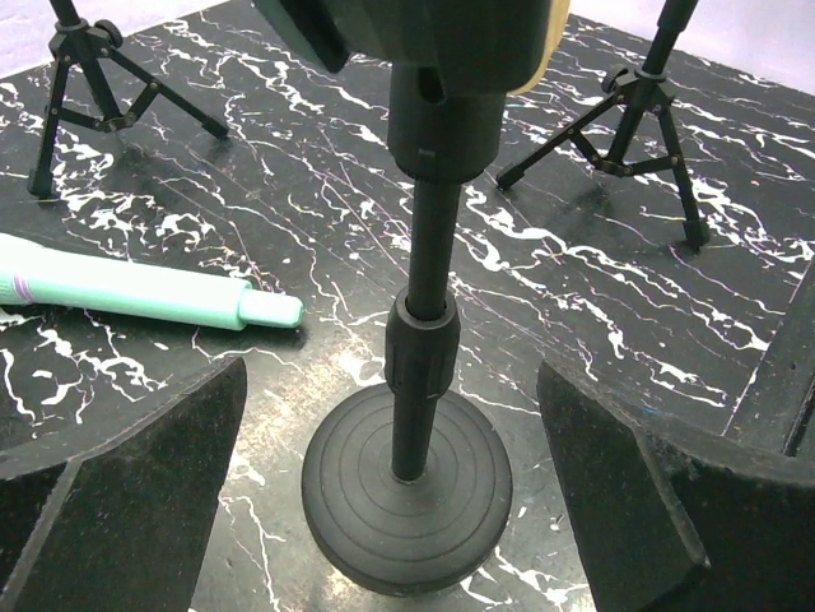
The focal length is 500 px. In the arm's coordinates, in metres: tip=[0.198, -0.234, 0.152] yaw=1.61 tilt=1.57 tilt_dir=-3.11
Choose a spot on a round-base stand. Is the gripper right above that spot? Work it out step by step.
Round-base stand: at (403, 538)
Where the gripper would land: (384, 508)
Gap right in the picture ≈ 0.009 m
Gap up in the picture ≈ -0.014 m
Picture right, in the arm's axes = (cos(yaw), sin(yaw)) = (cos(1.61), sin(1.61)) = (-0.039, 0.999)
Picture up, in the arm's axes = (-sin(yaw), cos(yaw)) = (-0.999, -0.039)
Move = gap right × picture right + gap up × picture up = 0.009 × (-0.039, 0.999) + (-0.014) × (-0.999, -0.039) = (0.014, 0.010) m
Target = tip + move = (0.198, -0.234) + (0.014, 0.010) = (0.212, -0.224) m
Length of the move = √(0.014² + 0.010²) = 0.017 m
Lined up (within 0.02 m)? 0.017 < 0.02, so yes
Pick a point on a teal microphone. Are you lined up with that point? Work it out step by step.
Teal microphone: at (38, 274)
Where the gripper would land: (384, 508)
Gap right in the picture ≈ -0.215 m
Gap up in the picture ≈ 0.130 m
Picture right, in the arm's axes = (cos(yaw), sin(yaw)) = (cos(1.61), sin(1.61)) = (-0.039, 0.999)
Picture up, in the arm's axes = (-sin(yaw), cos(yaw)) = (-0.999, -0.039)
Move = gap right × picture right + gap up × picture up = -0.215 × (-0.039, 0.999) + 0.130 × (-0.999, -0.039) = (-0.121, -0.220) m
Target = tip + move = (0.198, -0.234) + (-0.121, -0.220) = (0.077, -0.454) m
Length of the move = √((-0.121)² + (-0.220)²) = 0.251 m
Lined up (within 0.02 m)? 0.251 ≥ 0.02, so no
